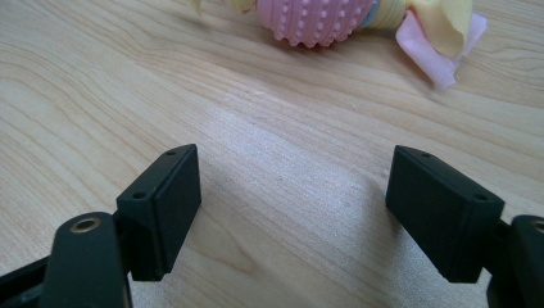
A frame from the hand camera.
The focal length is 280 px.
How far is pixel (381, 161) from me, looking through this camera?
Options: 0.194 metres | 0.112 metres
0.112 metres
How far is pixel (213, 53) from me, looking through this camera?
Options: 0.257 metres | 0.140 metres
0.140 metres
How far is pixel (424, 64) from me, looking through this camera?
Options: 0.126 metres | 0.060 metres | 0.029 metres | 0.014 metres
0.126 metres
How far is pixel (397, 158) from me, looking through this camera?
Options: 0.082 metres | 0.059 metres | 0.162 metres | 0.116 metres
0.082 metres
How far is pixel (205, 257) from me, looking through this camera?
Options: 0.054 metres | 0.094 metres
0.094 metres
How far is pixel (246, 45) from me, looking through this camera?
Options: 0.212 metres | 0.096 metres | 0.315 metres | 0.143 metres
0.143 metres
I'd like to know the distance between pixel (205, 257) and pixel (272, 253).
0.023 metres.
